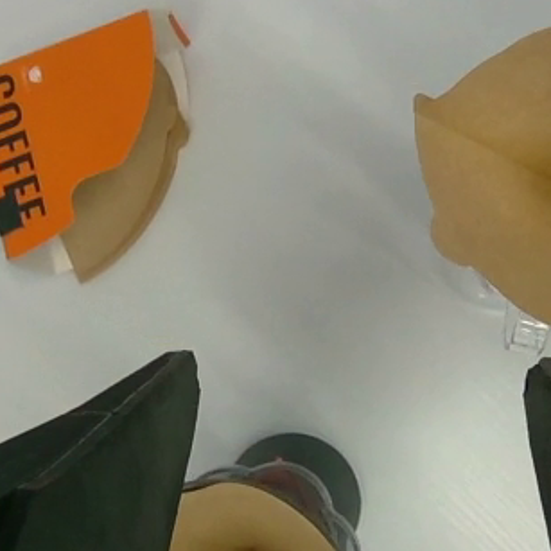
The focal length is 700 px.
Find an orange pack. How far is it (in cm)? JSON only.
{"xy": [81, 119], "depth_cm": 43.2}
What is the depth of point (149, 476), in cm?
11.9
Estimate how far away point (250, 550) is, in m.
0.284
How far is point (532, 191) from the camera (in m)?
0.219
